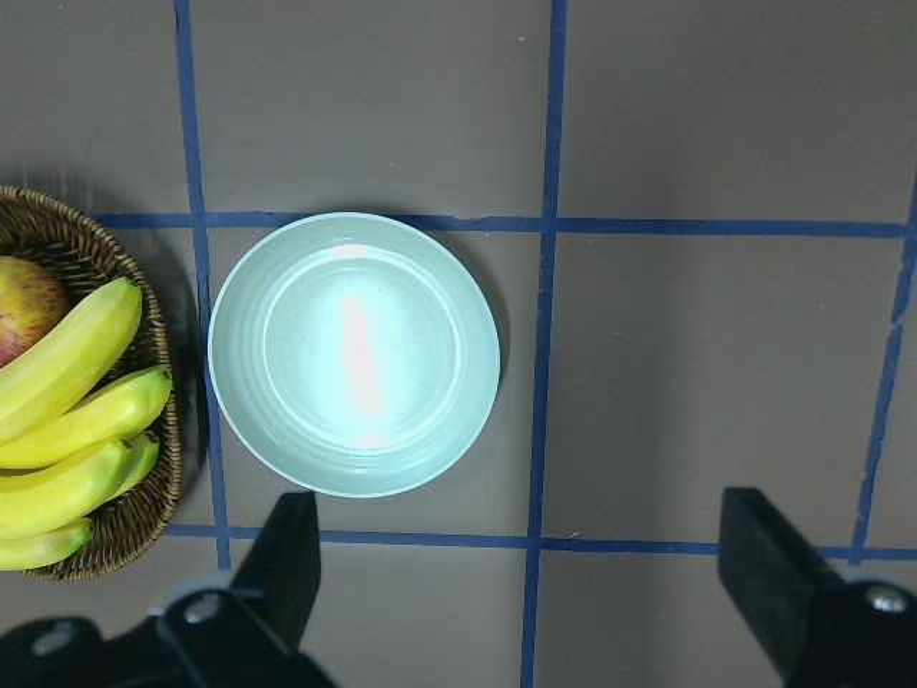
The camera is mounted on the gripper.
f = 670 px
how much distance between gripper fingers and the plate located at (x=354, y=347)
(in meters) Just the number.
0.324

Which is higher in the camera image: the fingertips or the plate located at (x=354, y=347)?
the plate located at (x=354, y=347)

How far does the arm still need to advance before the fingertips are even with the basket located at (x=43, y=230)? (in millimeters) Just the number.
298

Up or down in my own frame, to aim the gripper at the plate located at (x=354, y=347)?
down

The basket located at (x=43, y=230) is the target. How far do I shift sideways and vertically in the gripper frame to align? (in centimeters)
30.4 to the left, 5.2 up

